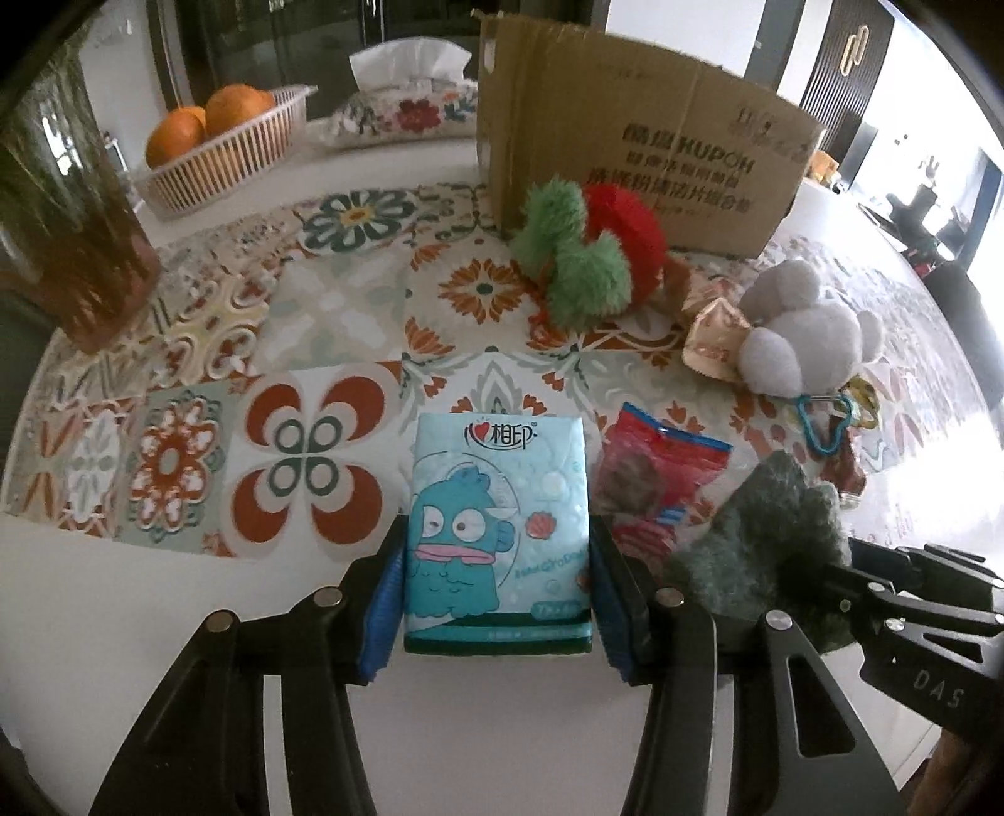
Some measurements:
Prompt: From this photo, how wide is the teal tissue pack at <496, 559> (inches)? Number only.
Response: 2.0

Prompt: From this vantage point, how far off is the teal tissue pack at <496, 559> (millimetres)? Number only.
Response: 98

